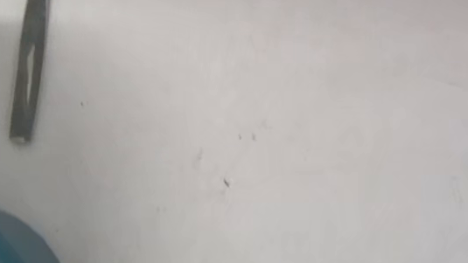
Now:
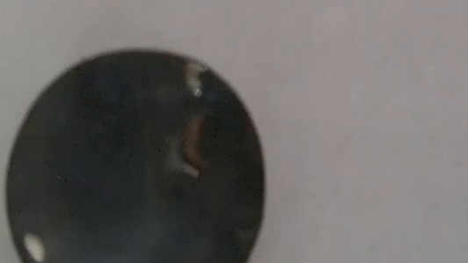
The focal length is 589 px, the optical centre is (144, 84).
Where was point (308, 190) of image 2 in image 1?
out of view
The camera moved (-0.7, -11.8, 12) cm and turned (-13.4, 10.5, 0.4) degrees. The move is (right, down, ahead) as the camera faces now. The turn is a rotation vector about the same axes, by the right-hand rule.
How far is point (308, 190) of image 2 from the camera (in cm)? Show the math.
Same point in image 1: out of view, so can't triangulate
Estimated depth: about 9.1 cm
